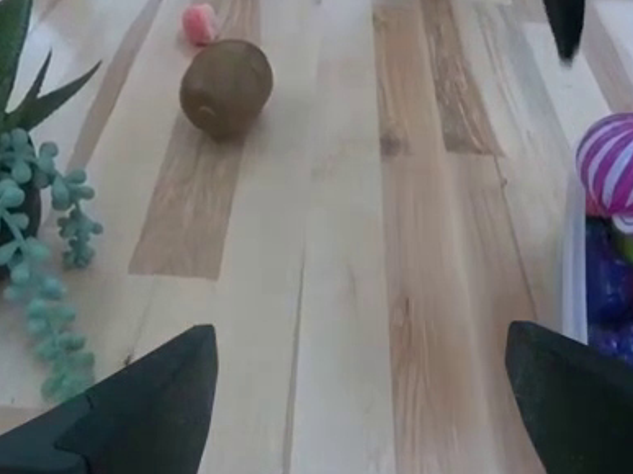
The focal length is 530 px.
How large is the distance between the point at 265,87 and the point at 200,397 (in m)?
0.271

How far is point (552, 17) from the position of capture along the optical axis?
0.214 metres

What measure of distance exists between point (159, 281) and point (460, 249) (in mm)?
163

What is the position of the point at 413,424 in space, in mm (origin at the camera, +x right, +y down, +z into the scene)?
(42, 82, 230)

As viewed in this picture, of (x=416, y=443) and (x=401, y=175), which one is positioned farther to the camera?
(x=401, y=175)

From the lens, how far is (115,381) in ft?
0.256

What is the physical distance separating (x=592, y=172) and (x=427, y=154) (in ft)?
0.405

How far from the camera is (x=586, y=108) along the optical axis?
0.395m

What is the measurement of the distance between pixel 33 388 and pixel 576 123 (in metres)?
0.376

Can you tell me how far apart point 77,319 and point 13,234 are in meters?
0.050

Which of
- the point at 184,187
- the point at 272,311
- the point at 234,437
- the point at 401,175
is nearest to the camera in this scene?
the point at 234,437

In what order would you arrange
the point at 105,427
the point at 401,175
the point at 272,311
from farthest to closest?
the point at 401,175, the point at 272,311, the point at 105,427

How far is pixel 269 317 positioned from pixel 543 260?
0.514 feet

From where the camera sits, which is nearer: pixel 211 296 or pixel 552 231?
pixel 211 296

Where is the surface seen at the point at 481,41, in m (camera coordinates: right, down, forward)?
(0.137, -0.162, 0.445)

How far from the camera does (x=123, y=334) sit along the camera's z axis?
0.247 m

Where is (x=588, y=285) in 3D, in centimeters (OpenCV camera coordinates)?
(12.3, 2.2, 24.0)

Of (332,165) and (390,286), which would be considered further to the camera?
(332,165)

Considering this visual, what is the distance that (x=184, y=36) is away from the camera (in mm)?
417

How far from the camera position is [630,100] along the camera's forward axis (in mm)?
406

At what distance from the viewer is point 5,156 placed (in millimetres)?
225

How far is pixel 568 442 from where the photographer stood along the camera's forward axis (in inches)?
3.31

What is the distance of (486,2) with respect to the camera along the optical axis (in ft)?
1.611
